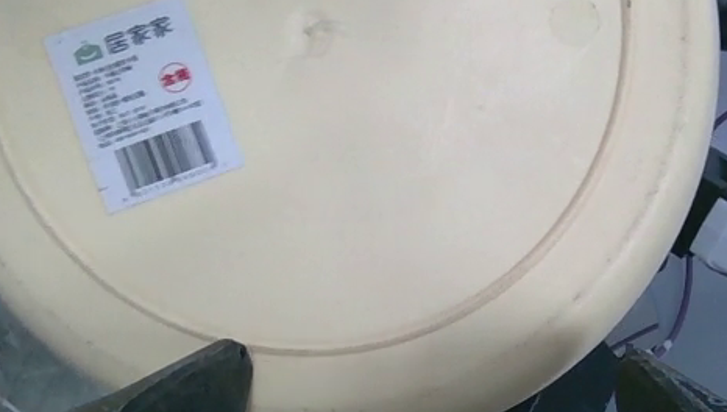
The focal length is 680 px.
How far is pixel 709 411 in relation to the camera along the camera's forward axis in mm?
92

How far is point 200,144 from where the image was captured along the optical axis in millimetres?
160

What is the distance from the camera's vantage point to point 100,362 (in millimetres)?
153

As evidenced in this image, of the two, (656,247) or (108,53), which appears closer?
(656,247)

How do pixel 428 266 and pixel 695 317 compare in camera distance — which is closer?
pixel 428 266

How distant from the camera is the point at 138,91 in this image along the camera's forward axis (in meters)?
0.164

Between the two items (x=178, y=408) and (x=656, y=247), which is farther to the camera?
(x=656, y=247)

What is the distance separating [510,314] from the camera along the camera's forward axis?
139 mm

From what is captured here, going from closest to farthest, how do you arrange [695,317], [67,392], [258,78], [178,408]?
[178,408] → [258,78] → [67,392] → [695,317]

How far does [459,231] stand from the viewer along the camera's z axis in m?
0.145

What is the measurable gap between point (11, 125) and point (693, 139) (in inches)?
6.01

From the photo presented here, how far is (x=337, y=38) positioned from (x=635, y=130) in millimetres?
69

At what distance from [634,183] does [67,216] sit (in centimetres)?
12.5

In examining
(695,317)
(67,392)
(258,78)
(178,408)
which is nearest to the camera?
(178,408)

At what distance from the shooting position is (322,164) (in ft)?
0.504

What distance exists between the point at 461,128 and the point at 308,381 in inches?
2.53

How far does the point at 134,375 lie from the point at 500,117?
0.098m

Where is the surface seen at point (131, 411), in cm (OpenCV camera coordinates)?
(-3.4, 3.1, 10.2)

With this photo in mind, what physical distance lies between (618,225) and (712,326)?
0.595 m

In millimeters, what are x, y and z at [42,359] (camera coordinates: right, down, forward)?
(-154, 76, 343)

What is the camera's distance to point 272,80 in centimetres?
15.9

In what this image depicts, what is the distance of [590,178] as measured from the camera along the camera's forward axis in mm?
142

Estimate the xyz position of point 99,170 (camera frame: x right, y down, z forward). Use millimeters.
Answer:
(-59, -7, 162)
